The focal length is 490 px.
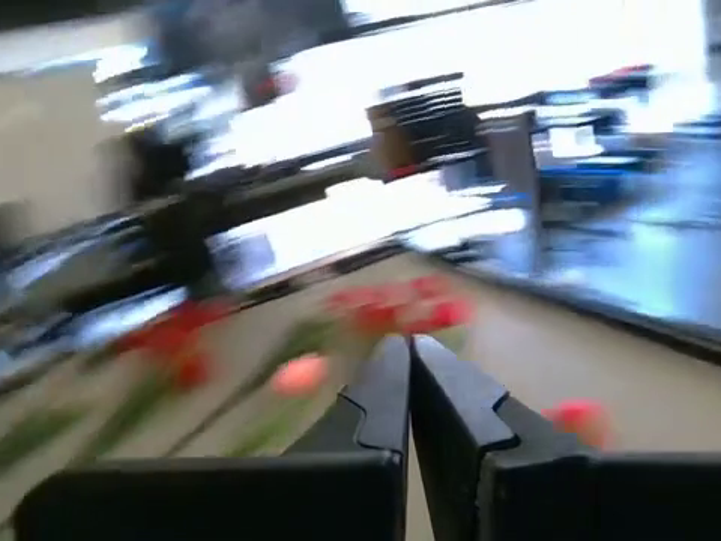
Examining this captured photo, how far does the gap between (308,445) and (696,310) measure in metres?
2.502

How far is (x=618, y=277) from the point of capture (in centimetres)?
255.7

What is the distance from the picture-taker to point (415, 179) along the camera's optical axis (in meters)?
2.653

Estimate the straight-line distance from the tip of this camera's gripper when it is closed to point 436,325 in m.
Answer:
0.422

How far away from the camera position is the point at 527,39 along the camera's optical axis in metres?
3.080

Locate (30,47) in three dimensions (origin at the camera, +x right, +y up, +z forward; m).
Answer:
(-2.095, 1.417, 3.100)

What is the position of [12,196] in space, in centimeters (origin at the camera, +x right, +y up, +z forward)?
(-200.4, 42.8, 281.7)

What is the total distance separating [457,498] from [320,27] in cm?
312.4

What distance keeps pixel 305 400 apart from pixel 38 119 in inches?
124.95

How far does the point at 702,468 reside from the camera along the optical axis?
0.035m

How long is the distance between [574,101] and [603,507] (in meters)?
3.537

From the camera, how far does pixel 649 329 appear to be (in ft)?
1.375

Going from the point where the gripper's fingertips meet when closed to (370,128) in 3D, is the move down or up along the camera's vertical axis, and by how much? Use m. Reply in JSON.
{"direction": "up", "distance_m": 0.758}

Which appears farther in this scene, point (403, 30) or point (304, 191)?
point (403, 30)

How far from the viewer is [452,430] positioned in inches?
2.74

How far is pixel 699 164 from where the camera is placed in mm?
2854

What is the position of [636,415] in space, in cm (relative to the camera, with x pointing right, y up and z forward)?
(19.8, -10.4, 34.3)

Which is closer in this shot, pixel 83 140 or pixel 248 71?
pixel 248 71

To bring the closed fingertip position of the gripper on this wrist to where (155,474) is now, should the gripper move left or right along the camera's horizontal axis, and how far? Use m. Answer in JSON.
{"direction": "left", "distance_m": 0.027}

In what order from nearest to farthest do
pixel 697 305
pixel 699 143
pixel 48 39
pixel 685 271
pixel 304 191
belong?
1. pixel 304 191
2. pixel 697 305
3. pixel 685 271
4. pixel 699 143
5. pixel 48 39

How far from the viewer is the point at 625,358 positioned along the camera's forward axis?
0.407 metres

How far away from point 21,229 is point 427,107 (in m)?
2.421

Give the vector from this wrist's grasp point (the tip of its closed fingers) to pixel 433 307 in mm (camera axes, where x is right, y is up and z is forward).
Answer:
(67, -22, 423)

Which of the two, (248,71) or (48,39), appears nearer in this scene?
(248,71)

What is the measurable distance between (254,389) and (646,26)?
332.5cm

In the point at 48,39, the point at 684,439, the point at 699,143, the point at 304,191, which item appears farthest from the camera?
the point at 48,39

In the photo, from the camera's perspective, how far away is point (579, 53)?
3.010 meters
